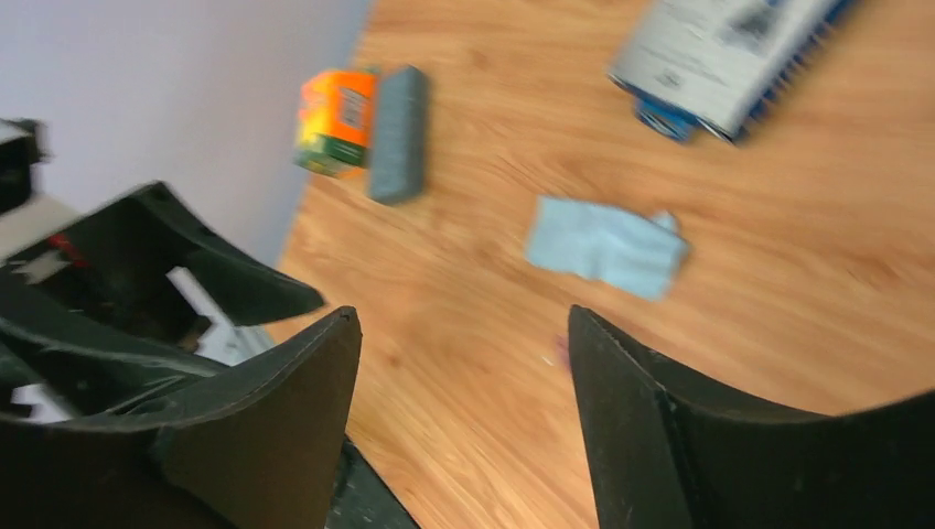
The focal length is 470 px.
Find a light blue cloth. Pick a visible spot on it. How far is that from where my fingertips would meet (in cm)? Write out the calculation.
Where the fingertips would meet: at (443, 319), depth ≈ 14.9 cm
Light blue cloth: at (595, 241), depth ≈ 37.5 cm
Forward = object depth − fingertip depth = 37.5 − 14.9 = 22.6 cm
Right of the fingertips ≈ 11.1 cm
Down from the fingertips ≈ -3.4 cm
Distance = √(forward² + right² + down²) = √(22.6² + 11.1² + (-3.4)²) = 25.4 cm
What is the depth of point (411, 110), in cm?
55.1
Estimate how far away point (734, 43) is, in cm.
31.0
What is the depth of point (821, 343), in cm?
27.6
